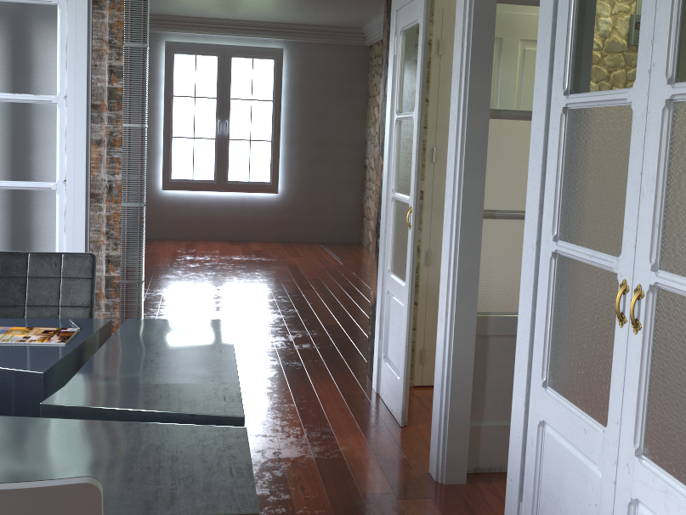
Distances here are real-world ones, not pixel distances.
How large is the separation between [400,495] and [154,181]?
25.5 ft

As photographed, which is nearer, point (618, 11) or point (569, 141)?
point (618, 11)

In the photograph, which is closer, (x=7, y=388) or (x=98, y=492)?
(x=98, y=492)

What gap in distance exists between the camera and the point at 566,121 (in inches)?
87.6

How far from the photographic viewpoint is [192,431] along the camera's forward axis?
2046 millimetres

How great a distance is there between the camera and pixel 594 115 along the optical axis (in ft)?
6.78

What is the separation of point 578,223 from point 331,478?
172 centimetres

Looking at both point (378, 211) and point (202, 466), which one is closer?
point (202, 466)

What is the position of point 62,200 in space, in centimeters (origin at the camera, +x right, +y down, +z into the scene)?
(-141, -29, 374)

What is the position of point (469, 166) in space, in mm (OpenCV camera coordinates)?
(523, -378, 3108)

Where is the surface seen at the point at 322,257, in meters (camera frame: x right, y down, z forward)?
(-0.25, 0.00, 9.32)

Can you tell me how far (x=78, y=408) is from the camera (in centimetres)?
219

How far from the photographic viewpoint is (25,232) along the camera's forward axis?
4.07 m

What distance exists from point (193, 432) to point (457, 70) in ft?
6.06

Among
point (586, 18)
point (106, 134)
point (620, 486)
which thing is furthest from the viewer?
point (106, 134)

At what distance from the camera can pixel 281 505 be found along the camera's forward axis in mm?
3055

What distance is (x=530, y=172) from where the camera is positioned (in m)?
2.40

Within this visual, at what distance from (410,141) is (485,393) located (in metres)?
1.32

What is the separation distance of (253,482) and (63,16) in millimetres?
2755

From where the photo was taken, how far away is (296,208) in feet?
34.7

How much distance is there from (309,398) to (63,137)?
76.4 inches

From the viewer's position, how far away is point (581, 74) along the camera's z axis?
2.14 meters

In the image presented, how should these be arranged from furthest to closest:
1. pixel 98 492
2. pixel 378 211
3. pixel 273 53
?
pixel 273 53 → pixel 378 211 → pixel 98 492
